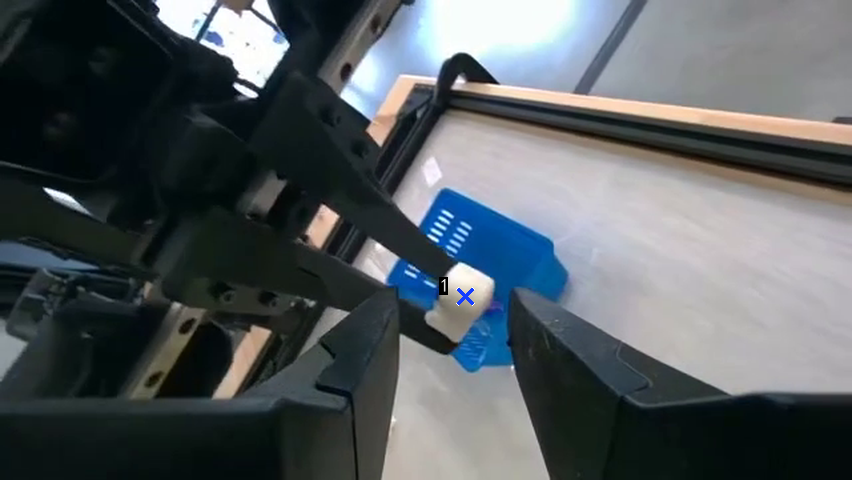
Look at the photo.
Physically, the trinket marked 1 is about twenty millimetres in length.
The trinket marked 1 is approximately thirteen millimetres in width.
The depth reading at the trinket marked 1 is one hundred eleven millimetres.
